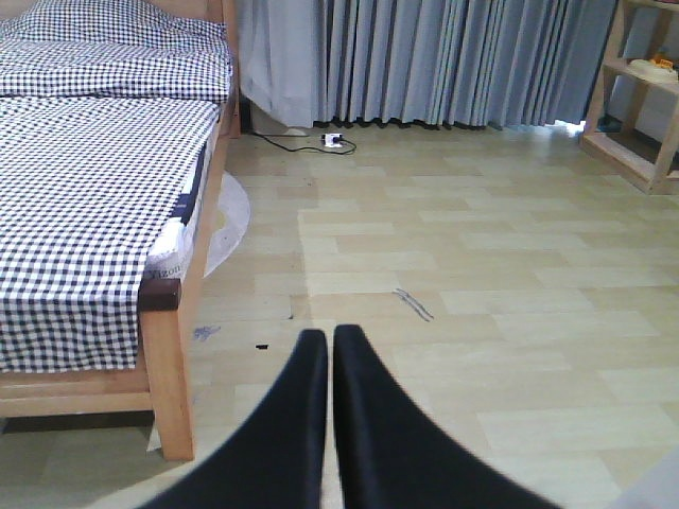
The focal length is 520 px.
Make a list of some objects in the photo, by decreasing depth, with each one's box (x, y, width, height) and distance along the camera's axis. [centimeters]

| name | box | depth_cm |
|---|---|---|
| grey curtain | [241, 0, 374, 126] | 307.7 |
| white power adapter | [320, 134, 24, 14] | 291.6 |
| wooden shelf | [580, 0, 99, 194] | 260.8 |
| checkered pillow | [0, 0, 228, 54] | 236.6 |
| checkered bed sheet | [0, 98, 219, 274] | 118.7 |
| wooden bed | [0, 0, 240, 460] | 102.7 |

